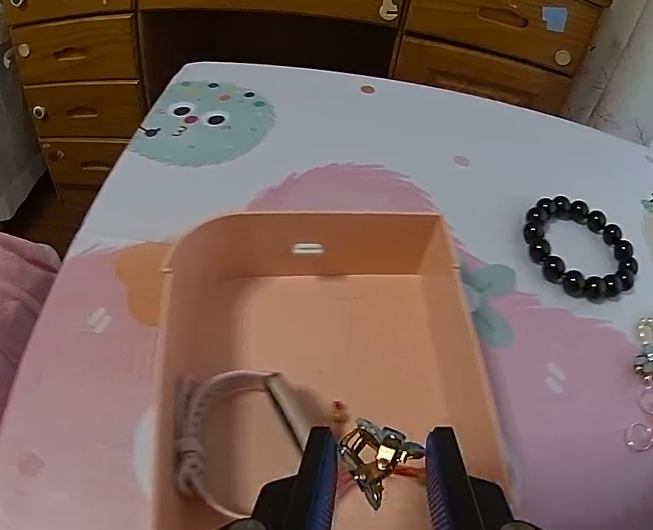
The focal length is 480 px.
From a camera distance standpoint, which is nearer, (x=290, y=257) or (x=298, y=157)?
(x=290, y=257)

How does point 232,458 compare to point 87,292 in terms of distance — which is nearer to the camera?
point 232,458

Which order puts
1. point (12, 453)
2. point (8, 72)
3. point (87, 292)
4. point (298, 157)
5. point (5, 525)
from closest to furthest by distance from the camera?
point (5, 525) < point (12, 453) < point (87, 292) < point (298, 157) < point (8, 72)

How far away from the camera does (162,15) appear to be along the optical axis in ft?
2.73

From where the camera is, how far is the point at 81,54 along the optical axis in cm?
84.8

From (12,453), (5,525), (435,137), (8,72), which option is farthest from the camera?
(8,72)

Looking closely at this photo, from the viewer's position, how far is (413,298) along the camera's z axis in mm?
257

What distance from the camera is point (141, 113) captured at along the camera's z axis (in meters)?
0.97

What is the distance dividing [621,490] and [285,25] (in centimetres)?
88.7

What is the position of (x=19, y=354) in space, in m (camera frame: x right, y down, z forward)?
(-0.328, 0.083, 0.425)

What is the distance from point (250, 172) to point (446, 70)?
64.4 centimetres

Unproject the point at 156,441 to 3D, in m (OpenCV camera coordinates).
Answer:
(-0.062, 0.061, 0.155)

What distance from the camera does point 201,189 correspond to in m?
0.30

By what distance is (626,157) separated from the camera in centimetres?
39.7

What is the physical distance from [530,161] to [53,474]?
0.39 m

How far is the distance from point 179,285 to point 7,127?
3.730ft

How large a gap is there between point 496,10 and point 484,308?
68.2 cm

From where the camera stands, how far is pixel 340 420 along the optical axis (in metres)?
0.21

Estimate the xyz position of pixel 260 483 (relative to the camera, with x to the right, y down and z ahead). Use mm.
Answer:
(-30, 92, 189)

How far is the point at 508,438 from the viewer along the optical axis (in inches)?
8.30

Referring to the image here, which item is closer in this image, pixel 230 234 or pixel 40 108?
pixel 230 234

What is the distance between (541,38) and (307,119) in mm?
615

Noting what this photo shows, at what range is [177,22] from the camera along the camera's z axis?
2.865 feet
